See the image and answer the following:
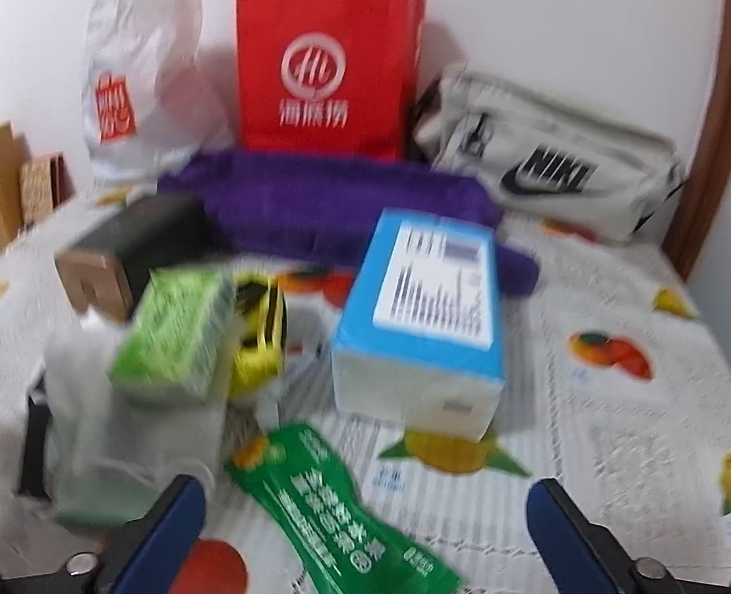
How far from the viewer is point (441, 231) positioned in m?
0.293

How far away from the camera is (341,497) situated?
17.9cm

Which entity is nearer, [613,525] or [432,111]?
[613,525]

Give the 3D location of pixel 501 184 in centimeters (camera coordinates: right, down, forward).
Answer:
(16.7, -14.5, 47.5)

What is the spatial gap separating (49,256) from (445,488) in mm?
480

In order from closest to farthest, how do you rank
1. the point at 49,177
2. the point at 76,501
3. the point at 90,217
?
1. the point at 76,501
2. the point at 90,217
3. the point at 49,177

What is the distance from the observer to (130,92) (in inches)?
16.86

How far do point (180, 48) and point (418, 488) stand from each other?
57.4 centimetres

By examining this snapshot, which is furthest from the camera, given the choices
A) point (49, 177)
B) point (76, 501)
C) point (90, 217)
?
point (49, 177)

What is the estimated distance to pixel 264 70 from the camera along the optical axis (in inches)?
18.83

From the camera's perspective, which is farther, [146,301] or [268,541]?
[146,301]

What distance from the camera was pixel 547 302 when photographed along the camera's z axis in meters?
0.340

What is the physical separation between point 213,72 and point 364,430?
2.135 ft

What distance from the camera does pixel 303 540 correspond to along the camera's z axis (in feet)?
0.508

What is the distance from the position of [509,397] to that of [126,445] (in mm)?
229

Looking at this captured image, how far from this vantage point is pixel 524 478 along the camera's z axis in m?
0.197

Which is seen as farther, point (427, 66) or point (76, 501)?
point (427, 66)

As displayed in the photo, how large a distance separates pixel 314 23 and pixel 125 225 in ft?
1.131

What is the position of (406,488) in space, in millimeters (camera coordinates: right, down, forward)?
(21, 97, 189)

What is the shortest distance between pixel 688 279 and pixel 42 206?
135.9 cm

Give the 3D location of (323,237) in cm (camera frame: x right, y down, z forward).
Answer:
(-3.5, -5.1, 34.1)

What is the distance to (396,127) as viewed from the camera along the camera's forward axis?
1.616 ft

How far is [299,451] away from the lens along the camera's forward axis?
19.5 cm
